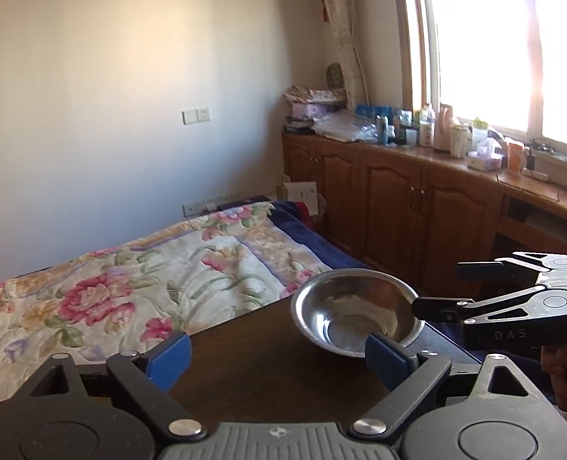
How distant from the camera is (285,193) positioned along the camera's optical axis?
2.016m

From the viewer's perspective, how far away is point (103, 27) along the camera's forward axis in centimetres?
129.4

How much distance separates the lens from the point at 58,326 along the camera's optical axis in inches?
27.65

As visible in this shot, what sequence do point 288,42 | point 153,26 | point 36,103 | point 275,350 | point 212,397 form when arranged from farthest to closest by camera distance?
1. point 288,42
2. point 153,26
3. point 36,103
4. point 275,350
5. point 212,397

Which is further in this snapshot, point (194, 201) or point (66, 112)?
point (194, 201)

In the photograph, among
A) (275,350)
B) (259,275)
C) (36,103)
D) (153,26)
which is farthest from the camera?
(153,26)

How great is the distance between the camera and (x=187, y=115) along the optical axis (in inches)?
68.94

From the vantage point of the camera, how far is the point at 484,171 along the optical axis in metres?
1.031

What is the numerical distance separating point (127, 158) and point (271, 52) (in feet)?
3.740

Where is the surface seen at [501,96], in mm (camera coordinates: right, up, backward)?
(1080, 709, -1191)

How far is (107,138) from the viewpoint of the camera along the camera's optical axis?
1546 mm

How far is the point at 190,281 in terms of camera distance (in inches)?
35.67

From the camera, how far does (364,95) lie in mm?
1786

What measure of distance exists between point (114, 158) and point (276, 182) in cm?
110.7

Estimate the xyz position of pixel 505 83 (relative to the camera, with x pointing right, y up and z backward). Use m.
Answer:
(1.088, 0.765, -1.145)

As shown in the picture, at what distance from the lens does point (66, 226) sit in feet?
5.093

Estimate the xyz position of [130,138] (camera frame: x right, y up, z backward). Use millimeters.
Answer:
(-879, 553, -1621)

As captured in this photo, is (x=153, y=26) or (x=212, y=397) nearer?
(x=212, y=397)

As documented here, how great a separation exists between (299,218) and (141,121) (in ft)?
3.691

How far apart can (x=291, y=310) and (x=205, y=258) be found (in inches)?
30.33

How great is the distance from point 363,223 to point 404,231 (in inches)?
11.10

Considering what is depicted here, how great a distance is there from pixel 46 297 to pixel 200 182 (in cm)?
125.1

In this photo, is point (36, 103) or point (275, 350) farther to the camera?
point (36, 103)
